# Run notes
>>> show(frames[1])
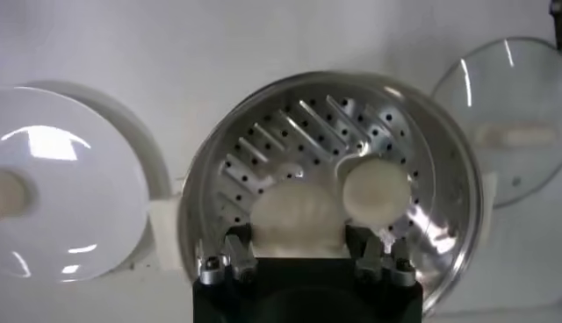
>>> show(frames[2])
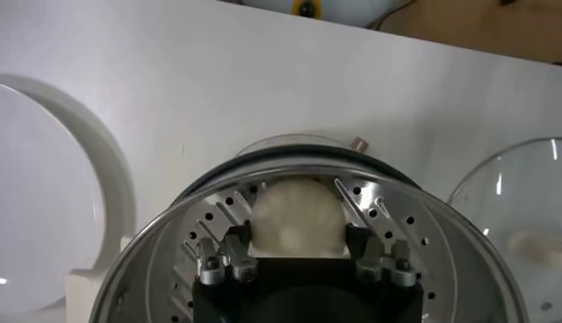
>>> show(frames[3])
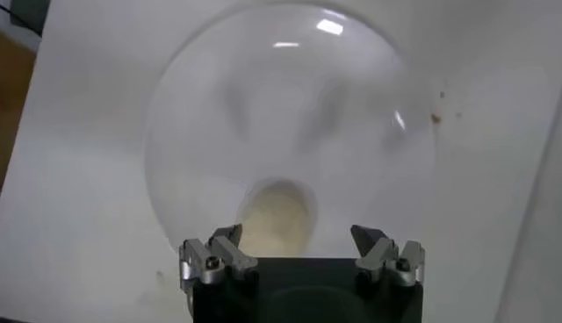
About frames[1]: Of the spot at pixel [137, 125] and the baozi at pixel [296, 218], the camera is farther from the spot at pixel [137, 125].
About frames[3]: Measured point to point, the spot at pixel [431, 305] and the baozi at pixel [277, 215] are 8.9 inches apart.
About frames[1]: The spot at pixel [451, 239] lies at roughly 12.3 inches from the camera.
